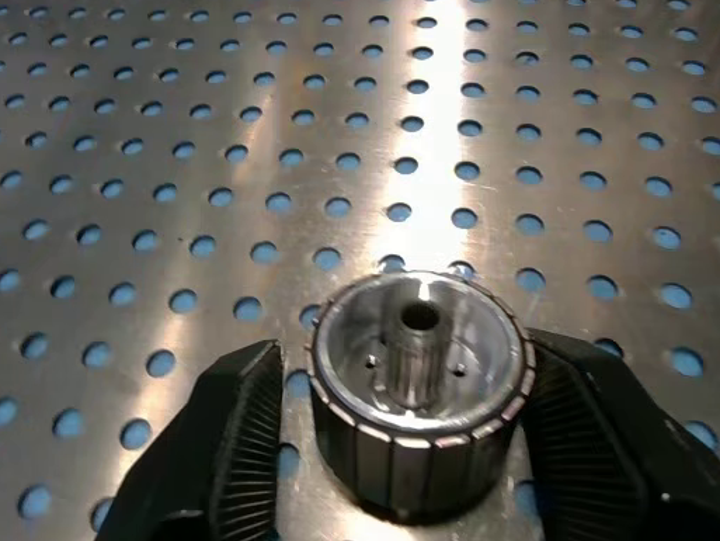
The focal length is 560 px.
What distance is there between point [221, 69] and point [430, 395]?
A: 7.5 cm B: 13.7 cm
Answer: B
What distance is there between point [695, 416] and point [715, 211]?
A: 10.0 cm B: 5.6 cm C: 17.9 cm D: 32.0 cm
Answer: B
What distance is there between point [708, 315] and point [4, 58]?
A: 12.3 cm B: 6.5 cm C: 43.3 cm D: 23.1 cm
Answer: D
